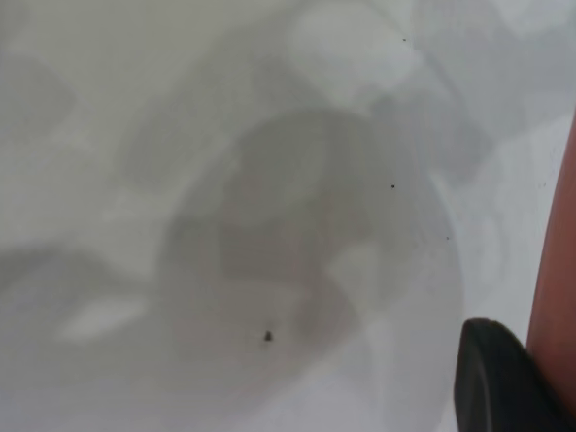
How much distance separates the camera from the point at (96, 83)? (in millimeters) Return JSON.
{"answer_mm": 248}

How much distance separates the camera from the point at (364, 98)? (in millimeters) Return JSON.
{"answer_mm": 311}

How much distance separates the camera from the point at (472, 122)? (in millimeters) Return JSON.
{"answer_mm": 347}

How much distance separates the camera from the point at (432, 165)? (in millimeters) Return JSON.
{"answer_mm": 328}

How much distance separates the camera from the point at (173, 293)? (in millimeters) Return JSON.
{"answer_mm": 257}

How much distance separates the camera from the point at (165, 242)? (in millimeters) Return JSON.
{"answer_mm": 258}

